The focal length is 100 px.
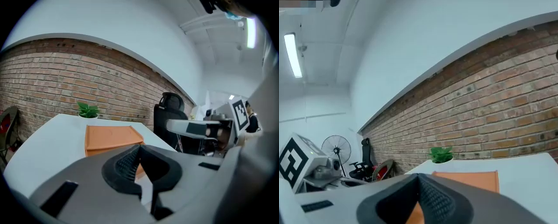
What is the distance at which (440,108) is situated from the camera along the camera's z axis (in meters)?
0.824

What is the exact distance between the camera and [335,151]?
1.945m

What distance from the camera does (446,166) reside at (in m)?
0.382

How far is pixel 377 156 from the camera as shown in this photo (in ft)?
6.314

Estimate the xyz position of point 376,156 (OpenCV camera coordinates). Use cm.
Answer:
(-98.9, 102.6, 199.5)

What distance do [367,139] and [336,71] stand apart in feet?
7.530

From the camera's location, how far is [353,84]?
2568 mm

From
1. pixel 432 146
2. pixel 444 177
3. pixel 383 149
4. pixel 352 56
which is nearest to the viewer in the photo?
pixel 444 177

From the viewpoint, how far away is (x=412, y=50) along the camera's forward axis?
2.732 ft

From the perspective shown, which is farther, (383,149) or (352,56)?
(352,56)

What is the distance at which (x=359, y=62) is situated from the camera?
205.2cm

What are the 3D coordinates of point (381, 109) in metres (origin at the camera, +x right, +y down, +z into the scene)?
(-0.550, -0.037, 1.378)

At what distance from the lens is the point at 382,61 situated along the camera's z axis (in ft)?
4.044

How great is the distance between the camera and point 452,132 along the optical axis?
74.8 centimetres

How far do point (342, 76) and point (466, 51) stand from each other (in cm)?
345.3

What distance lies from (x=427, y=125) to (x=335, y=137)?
274.6 cm

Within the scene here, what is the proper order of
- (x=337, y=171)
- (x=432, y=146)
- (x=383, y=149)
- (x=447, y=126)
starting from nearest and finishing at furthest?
(x=337, y=171) → (x=447, y=126) → (x=432, y=146) → (x=383, y=149)

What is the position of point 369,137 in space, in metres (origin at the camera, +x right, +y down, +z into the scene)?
(-1.265, 0.608, 2.237)

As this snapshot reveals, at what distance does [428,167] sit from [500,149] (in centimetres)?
51.4

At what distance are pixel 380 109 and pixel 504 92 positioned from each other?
1401 mm

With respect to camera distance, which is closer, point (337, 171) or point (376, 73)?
point (337, 171)

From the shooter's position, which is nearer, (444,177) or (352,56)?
(444,177)

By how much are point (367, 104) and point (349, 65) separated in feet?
5.526
